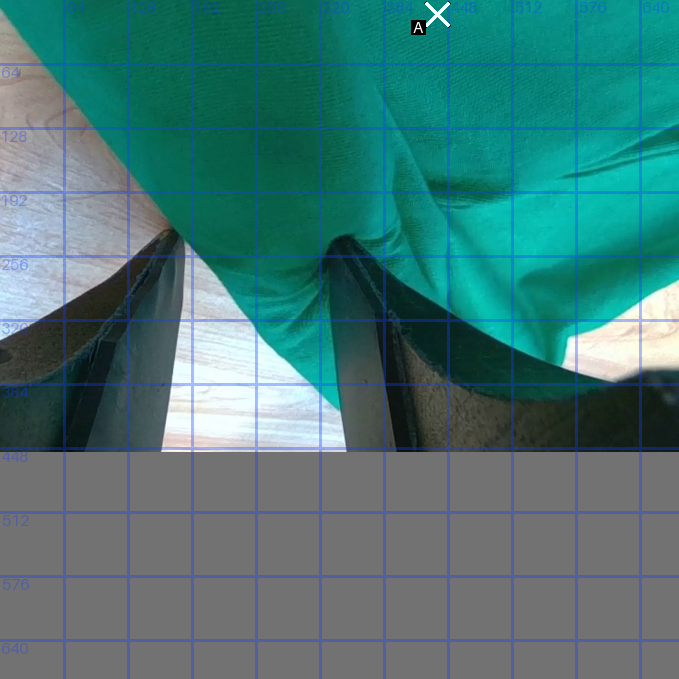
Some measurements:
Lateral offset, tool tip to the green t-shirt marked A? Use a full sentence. Laterally, the green t-shirt marked A lies away from the gripper tips by 0.037 m right.
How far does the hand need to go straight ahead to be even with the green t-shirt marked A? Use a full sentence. Moving straight along its axis, the tool tip reaches the level of the green t-shirt marked A after 0.023 m.
